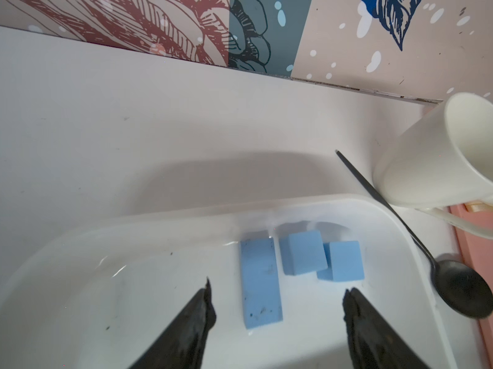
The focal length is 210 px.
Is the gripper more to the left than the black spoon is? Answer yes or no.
Yes

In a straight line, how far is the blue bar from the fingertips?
3.0 inches

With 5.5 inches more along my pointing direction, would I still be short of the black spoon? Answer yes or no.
No

